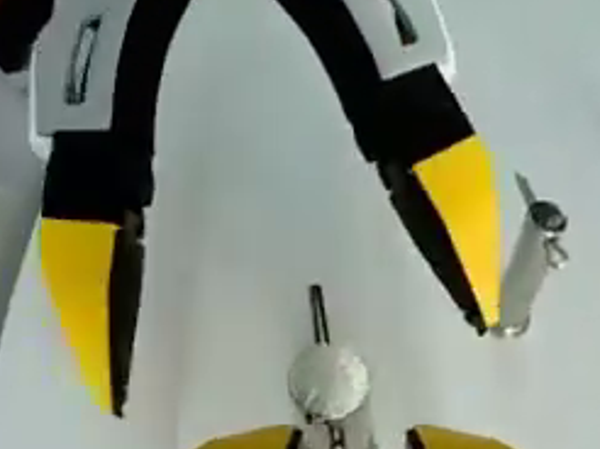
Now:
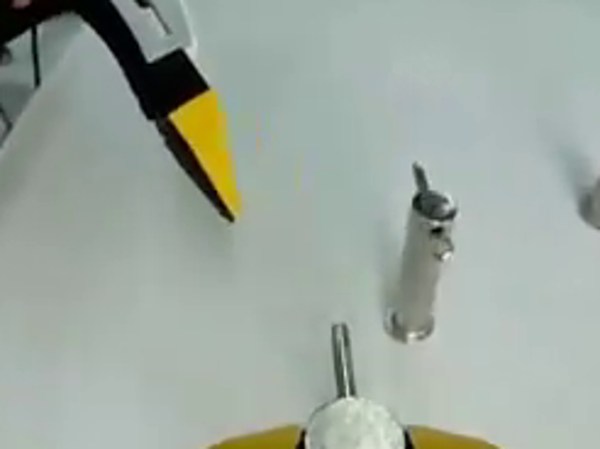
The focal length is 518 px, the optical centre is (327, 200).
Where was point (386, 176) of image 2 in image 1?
hidden
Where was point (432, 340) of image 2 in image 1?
[526, 336]
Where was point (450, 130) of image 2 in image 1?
[515, 125]
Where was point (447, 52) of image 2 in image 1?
[500, 43]
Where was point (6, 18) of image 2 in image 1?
moved
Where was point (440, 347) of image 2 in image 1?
[534, 341]
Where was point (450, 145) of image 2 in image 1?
[518, 140]
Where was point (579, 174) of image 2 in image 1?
out of view
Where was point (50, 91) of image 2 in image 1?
hidden
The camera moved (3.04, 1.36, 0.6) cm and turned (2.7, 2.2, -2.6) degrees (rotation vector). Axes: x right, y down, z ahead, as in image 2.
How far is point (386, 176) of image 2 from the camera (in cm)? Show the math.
Same point in image 1: hidden, so can't triangulate
Depth ≈ 25.1 cm
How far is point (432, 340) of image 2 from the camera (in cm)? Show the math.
Same point in image 1: (526, 336)
Lens distortion: too large to triangulate
Depth ≈ 18.4 cm
